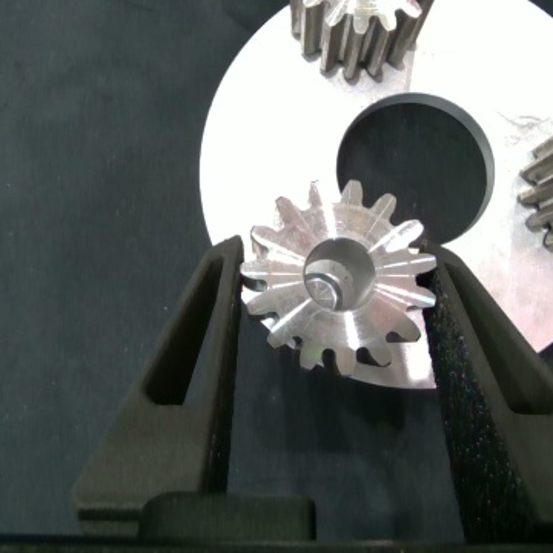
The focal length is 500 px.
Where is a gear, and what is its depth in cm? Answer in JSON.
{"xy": [334, 271], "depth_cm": 11.1}
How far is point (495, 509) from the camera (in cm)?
7.5
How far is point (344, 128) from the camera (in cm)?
15.9
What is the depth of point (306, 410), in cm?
16.0
